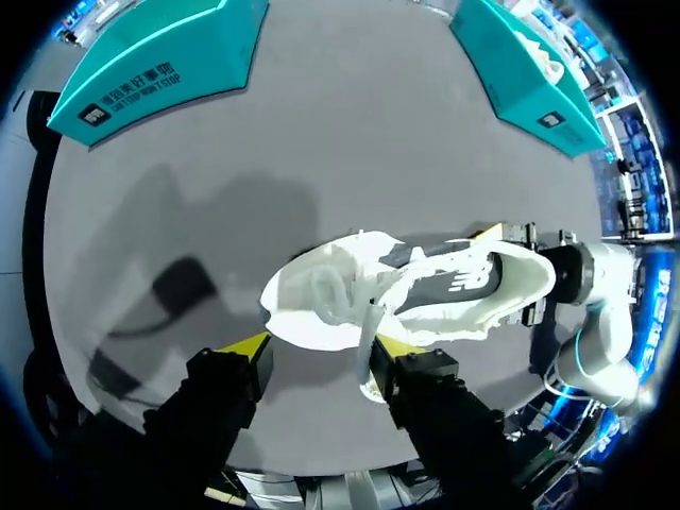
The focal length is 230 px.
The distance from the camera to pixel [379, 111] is 9.6 in.
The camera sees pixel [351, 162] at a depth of 9.5 in.
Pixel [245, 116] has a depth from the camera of 9.0 in.
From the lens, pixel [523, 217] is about 10.5 in away.
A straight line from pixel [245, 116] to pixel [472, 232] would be 12.9 in long.
